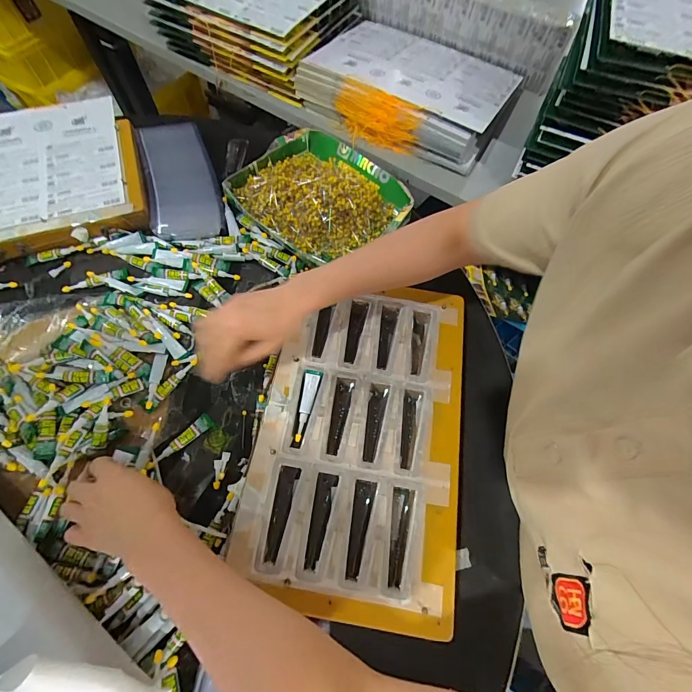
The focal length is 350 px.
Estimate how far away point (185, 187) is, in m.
0.553
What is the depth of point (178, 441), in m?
0.411
